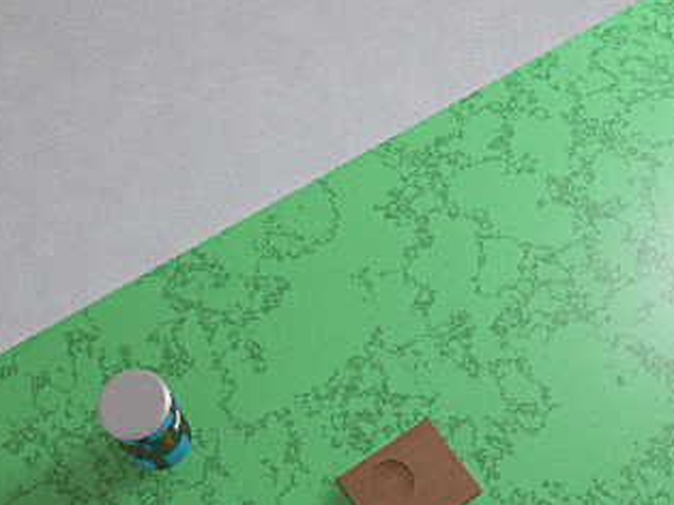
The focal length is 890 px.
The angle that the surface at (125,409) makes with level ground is 0 degrees.
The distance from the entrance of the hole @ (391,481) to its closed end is 0.6 cm.
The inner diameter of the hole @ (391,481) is 4.4 cm.
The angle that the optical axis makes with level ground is 62 degrees.
